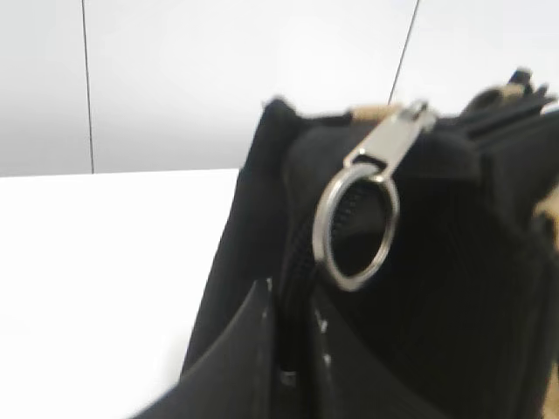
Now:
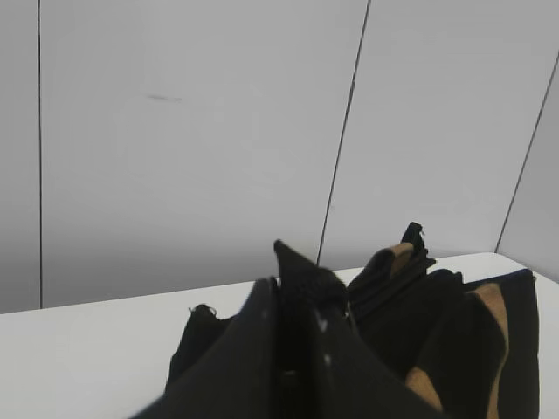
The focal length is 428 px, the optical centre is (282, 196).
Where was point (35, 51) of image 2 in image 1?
out of view
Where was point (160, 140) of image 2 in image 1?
[208, 12]
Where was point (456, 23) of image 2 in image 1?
out of view
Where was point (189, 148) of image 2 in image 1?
[240, 25]
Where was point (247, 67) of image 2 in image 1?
out of view
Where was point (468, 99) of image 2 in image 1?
out of view
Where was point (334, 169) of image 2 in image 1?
[398, 64]
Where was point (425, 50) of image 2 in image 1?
out of view
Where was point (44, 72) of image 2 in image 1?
out of view
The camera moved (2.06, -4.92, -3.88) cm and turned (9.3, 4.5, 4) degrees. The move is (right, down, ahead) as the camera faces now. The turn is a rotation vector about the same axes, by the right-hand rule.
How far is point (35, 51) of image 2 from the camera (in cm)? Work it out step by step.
In image 1: out of view, so can't triangulate
Depth by eye ≈ 46.5 cm
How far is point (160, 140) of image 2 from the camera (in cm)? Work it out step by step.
In image 1: (208, 12)
Lens distortion: small
With the camera's turn undone = (208, 12) rotated by (-9.3, -4.5, -4) degrees = (168, 94)
Shift in y = 94 − 140 = -46 px
Pixels from centre = 94 − 196 = -102 px
Depth = (focal length × move down − pixels from centre × move ahead) / shift = (428 × (-4.92) − (-102) × (-3.88)) / (-46) = (-2105.76 − 395.76) / (-46) = -2501.52 / (-46) = 54.4 cm
